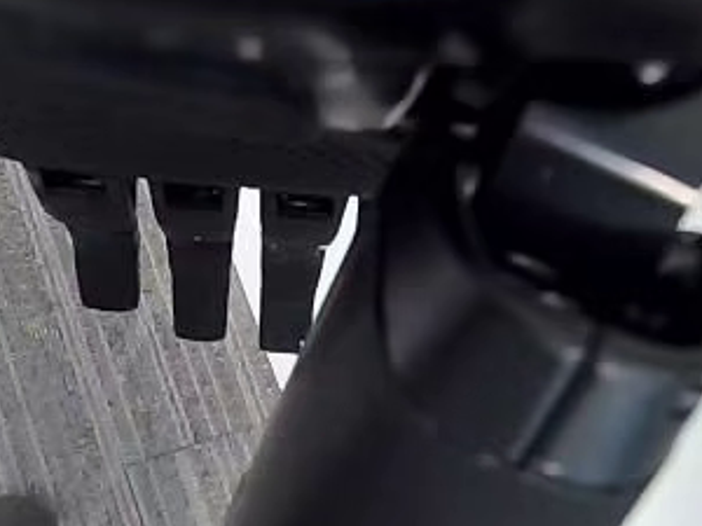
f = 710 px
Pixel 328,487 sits 5.7 cm from the camera.
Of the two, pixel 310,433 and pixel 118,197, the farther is pixel 118,197.
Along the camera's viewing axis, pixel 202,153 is 7.3 cm out.
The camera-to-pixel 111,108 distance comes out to 6.1 cm.
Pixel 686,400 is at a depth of 5.4 cm.
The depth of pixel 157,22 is 5.0 cm.
